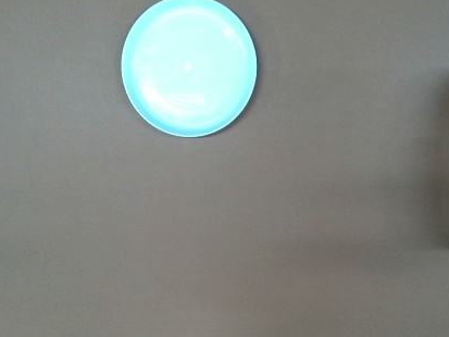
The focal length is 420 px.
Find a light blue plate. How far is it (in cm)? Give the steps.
Pixel: (189, 53)
Edge pixels: (122, 66), (257, 66)
Apparent span = 257 - 122 = 135 px
Actual span ≈ 18.4 cm
Distance from the camera = focal length · actual span / apparent span = 420 · 18.4 / 135 = 57.2 cm
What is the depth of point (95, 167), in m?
0.617
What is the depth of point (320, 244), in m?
0.623
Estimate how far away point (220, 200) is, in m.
0.618
